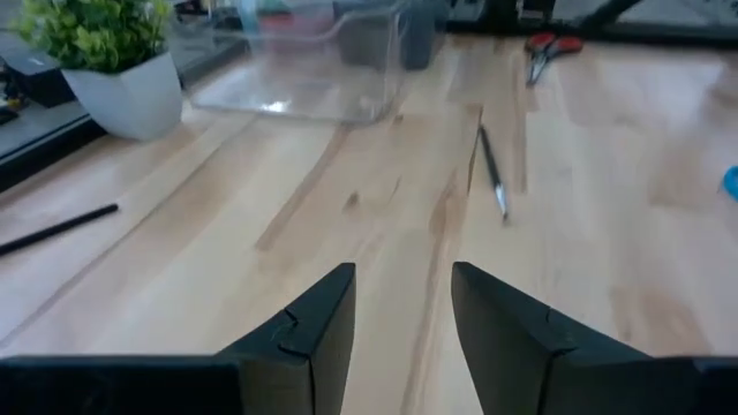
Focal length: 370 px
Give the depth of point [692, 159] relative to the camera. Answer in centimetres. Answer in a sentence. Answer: I'd say 31.9 centimetres.
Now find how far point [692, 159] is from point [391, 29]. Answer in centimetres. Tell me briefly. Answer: ~29.0 centimetres
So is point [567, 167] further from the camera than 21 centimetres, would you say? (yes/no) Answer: yes
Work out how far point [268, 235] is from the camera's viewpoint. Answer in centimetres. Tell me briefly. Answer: 25.4 centimetres from the camera.
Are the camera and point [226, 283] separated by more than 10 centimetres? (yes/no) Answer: yes
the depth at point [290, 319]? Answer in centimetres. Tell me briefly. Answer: About 7.0 centimetres.
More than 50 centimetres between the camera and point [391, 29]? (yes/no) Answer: no
